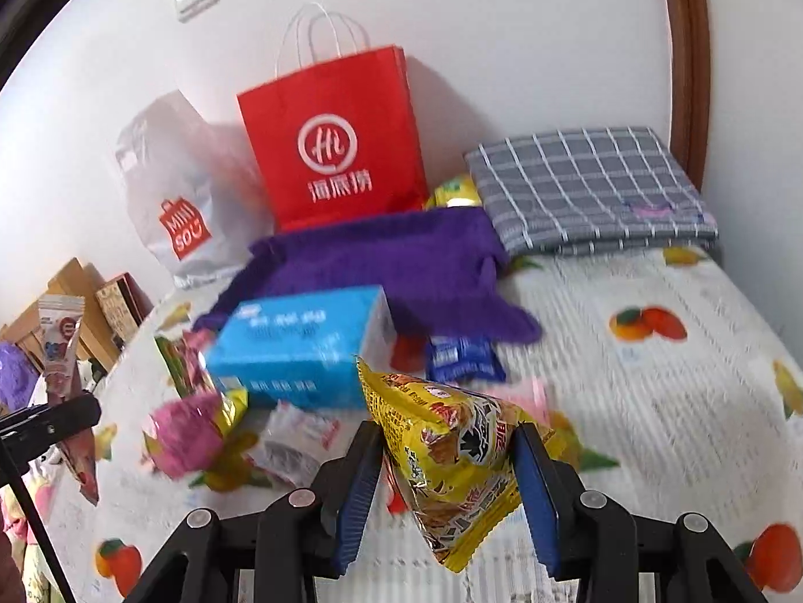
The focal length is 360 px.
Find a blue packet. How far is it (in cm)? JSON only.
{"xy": [455, 360], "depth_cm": 27.8}
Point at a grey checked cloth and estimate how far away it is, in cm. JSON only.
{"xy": [573, 191], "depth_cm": 44.2}
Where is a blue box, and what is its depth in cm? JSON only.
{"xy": [291, 350], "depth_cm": 25.1}
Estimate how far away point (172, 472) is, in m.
0.191
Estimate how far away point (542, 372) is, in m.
0.279
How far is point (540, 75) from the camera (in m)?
0.434
